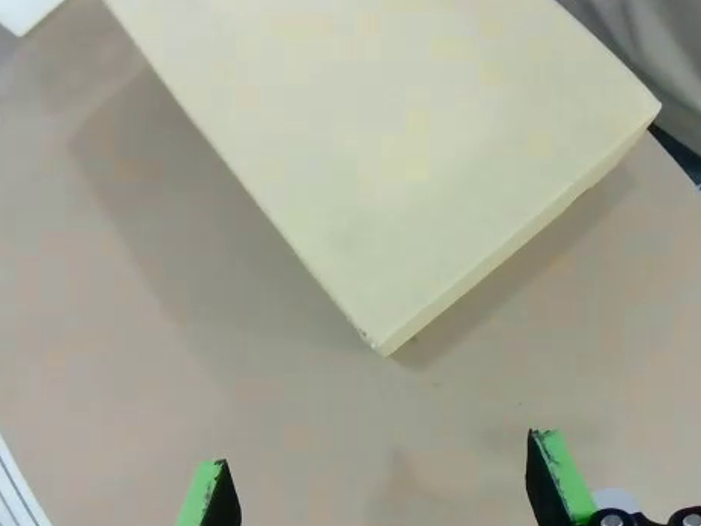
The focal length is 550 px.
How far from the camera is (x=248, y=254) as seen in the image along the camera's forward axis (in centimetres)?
41.7

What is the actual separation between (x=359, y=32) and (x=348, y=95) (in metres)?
0.04

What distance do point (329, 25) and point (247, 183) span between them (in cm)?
10.9

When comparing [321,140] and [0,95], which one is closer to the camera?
[321,140]

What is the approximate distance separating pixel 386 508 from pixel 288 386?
11.3 cm

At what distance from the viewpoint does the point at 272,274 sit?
41.1cm

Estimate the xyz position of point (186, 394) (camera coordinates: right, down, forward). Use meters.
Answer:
(-0.126, 0.099, 0.402)

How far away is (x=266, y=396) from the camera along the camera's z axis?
1.290 ft

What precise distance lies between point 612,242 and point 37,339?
0.48 m

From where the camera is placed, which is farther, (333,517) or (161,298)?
(161,298)

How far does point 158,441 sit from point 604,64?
0.41m

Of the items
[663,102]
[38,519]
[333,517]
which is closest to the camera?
[333,517]

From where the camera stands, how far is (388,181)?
287mm

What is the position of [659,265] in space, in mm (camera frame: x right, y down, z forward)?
(231, 1, 372)

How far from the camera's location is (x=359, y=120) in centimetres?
29.7

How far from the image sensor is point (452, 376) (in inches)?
14.88

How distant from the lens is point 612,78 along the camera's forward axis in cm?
28.2

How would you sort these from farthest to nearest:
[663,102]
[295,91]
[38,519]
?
[38,519] → [663,102] → [295,91]

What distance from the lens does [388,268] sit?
0.28 m

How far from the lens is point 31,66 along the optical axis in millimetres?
496

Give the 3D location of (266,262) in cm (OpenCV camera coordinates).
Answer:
(-6.3, -0.1, 41.3)

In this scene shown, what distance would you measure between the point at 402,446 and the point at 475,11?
29.0 centimetres
